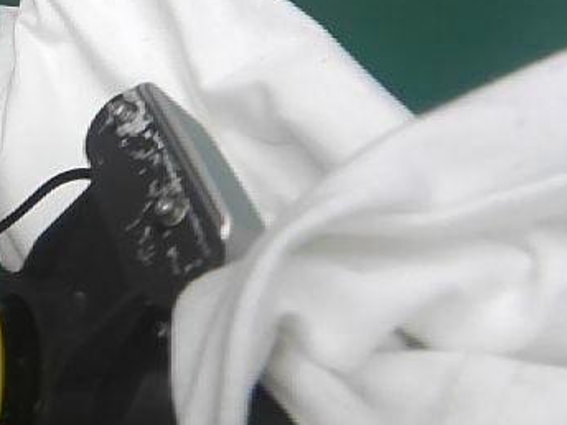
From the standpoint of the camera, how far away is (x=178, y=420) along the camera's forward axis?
10.0cm

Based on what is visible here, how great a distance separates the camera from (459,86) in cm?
33.7

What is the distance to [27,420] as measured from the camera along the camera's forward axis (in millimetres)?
198

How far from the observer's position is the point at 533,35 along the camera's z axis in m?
0.331

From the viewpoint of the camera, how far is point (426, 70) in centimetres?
34.3

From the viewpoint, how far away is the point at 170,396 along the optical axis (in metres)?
0.107

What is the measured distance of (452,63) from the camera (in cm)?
34.0

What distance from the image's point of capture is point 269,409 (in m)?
0.105
